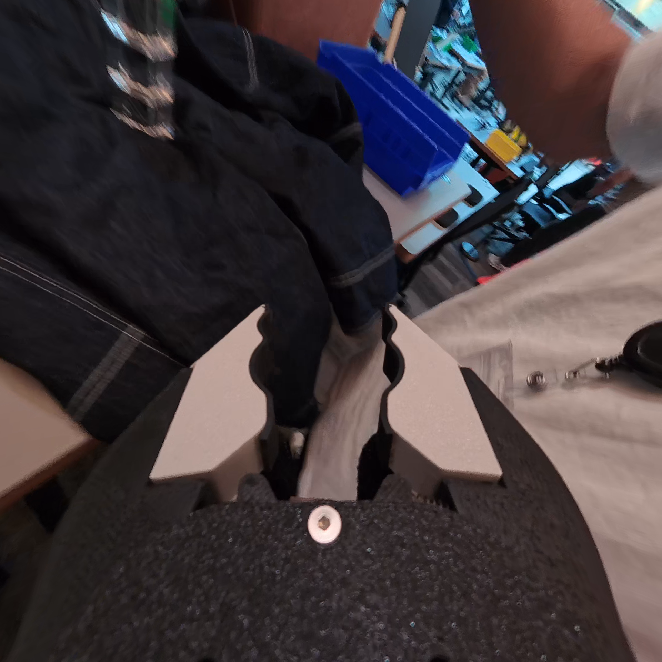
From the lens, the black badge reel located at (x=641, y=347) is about 4.8 in away.
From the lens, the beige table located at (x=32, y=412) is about 7.2 in away.
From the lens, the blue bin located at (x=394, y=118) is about 18.3 in away.
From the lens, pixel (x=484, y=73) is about 181.2 in away.
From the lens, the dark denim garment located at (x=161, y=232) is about 9.1 in away.
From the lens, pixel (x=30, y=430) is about 7.0 in away.
